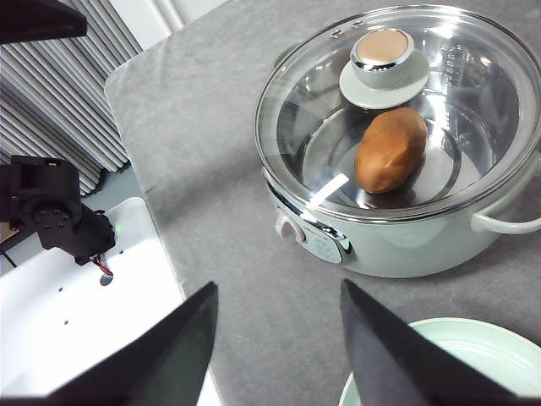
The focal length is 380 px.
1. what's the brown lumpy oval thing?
It looks like a potato, possibly a sweet potato or a toy one.
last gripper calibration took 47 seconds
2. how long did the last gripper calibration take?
47 seconds
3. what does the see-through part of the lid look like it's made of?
It looks like clear glass with a metal rim.
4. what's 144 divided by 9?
It's 16
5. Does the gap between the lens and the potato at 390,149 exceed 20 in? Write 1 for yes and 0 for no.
0
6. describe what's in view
A wrist-camera view of a grey tabletop with a pale green electric pot under a clear lid with a brown potato-like item showing through, part of a light green plate, dark gripper fingers at the bottom, and black robot hardware by a white surface on the left.
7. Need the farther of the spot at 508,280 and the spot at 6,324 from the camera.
The spot at 6,324.
